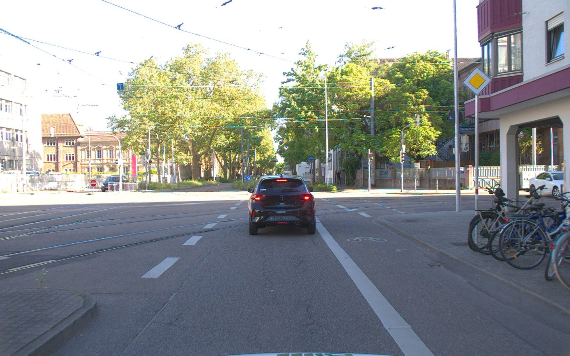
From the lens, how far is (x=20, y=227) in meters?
15.5

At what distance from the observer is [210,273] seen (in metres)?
7.52

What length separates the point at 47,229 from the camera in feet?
47.8

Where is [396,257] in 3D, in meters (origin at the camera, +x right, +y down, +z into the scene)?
(1.94, 1.42, 8.70)

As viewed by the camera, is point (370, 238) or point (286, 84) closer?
point (370, 238)

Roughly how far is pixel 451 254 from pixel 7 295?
6.95 meters

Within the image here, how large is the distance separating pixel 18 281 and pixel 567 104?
14.0 meters

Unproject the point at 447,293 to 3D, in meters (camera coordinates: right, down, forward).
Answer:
(2.05, 1.47, 6.25)

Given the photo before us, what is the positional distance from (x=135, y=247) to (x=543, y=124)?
14095mm

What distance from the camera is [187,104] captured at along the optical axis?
189 ft

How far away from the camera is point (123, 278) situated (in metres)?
7.17

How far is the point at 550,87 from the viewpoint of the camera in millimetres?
12655

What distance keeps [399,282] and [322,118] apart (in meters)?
40.4

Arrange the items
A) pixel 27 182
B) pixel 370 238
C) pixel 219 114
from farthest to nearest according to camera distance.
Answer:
pixel 219 114, pixel 27 182, pixel 370 238

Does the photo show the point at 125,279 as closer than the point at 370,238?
Yes

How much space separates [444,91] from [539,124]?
3866 cm

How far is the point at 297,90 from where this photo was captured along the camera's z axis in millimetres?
46393

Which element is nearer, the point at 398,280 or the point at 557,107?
the point at 398,280

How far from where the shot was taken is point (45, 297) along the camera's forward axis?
5414mm

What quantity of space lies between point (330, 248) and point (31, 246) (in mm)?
6627

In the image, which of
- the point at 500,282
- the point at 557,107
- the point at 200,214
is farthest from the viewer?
the point at 200,214

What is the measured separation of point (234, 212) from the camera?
19.5 m

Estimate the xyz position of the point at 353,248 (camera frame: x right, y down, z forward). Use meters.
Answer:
(1.30, 1.44, 9.82)
